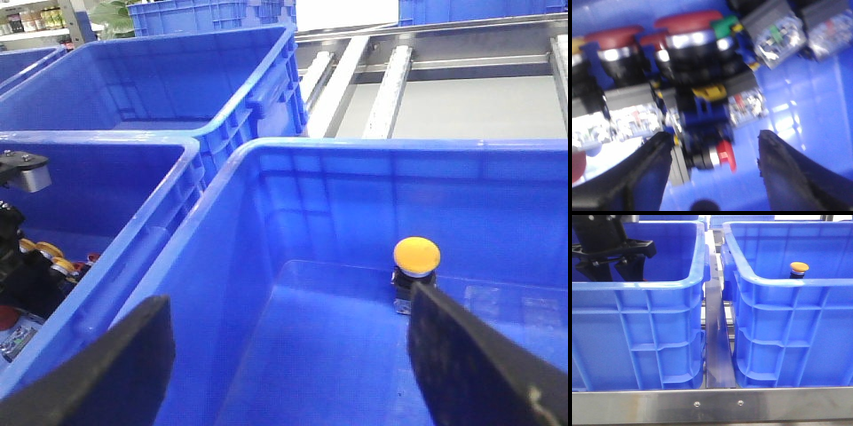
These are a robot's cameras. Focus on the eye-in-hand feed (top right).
In the real scene, the spot at column 724, row 88 and the small red button at pixel column 719, row 154 are separated by five centimetres, point to point.
Comparing the spot at column 753, row 141 and the small red button at pixel column 719, row 154, the smaller distance from the camera belongs to the small red button at pixel column 719, row 154.
Looking at the spot at column 709, row 25 and the spot at column 637, row 14, the camera sits closer to the spot at column 709, row 25.
The spot at column 724, row 88 has a depth from the camera of fourteen centimetres.
